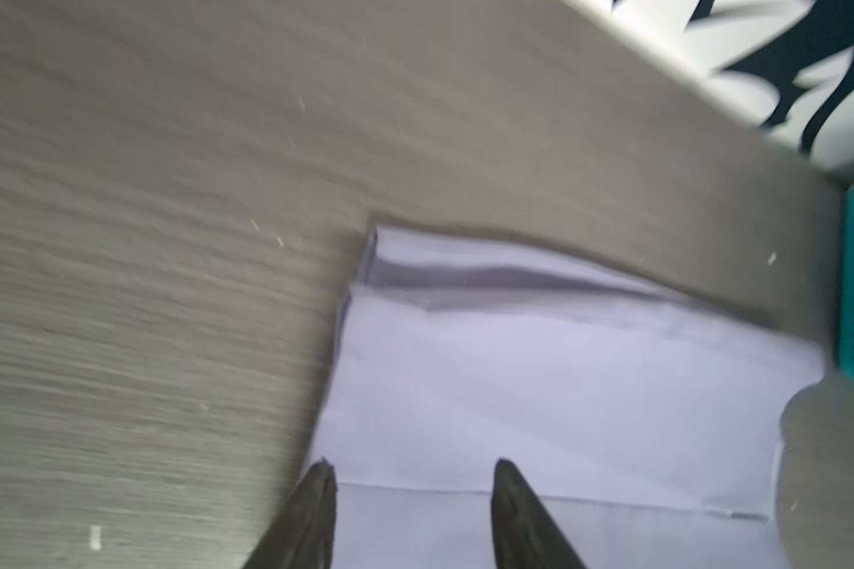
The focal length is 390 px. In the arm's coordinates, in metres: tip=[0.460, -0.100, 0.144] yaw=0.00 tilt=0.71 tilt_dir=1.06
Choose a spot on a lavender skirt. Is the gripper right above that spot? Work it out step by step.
Lavender skirt: pixel (562, 402)
Going straight down, the gripper lands at: (316, 398)
Offset right in the picture ~ 0.161 m
Offset up in the picture ~ -0.014 m
Picture right, in the arm's axes = (cos(yaw), sin(yaw)) = (cos(0.00), sin(0.00)) = (1.000, 0.000)
Picture up, in the arm's axes = (-sin(yaw), cos(yaw)) = (0.000, 1.000)
Move = offset right * picture right + offset up * picture up = 0.161 * (1.000, 0.000) + (-0.014) * (0.000, 1.000) = (0.161, -0.014) m
New position = tip + move = (0.460, -0.100) + (0.161, -0.014) = (0.621, -0.114) m
Length of the move = sqrt(0.161**2 + (-0.014)**2) = 0.162 m
Lined up (within 0.02 m)? 0.162 >= 0.02, so no
